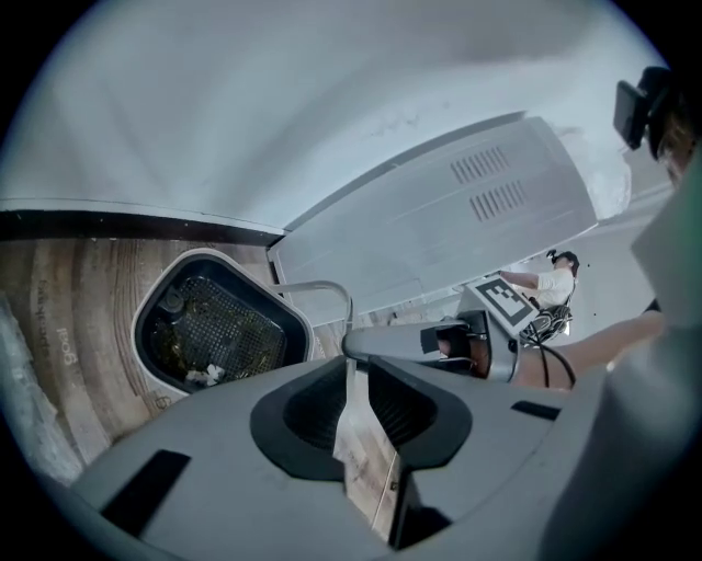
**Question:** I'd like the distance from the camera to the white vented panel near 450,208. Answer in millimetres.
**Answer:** Somewhere near 258 millimetres.

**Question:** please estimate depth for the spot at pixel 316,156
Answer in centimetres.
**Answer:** Maybe 22.9 centimetres.

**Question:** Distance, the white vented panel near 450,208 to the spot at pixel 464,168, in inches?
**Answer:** Straight line: 3.5 inches.

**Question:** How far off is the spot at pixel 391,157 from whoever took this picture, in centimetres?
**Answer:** 28.5 centimetres or so.

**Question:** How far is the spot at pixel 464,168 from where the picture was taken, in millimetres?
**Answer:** Maybe 237 millimetres.

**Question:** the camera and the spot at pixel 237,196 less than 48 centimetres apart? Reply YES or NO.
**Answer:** YES.

